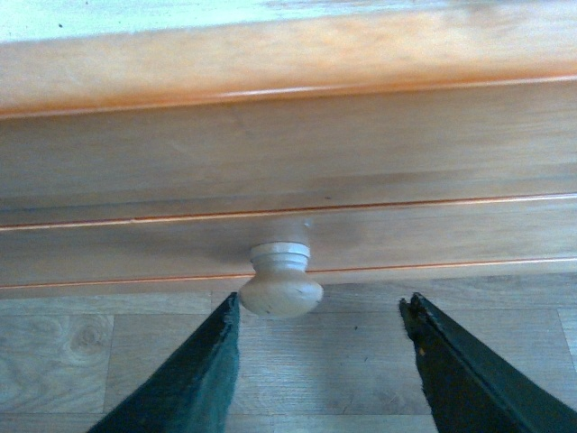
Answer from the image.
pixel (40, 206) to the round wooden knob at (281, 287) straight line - 5.8 centimetres
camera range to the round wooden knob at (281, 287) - 9.7 centimetres
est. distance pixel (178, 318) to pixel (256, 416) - 14.4 centimetres
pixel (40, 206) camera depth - 7.1 centimetres
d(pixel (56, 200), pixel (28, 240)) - 2.7 centimetres
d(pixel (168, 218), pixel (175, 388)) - 3.5 centimetres
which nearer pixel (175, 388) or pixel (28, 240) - pixel (175, 388)
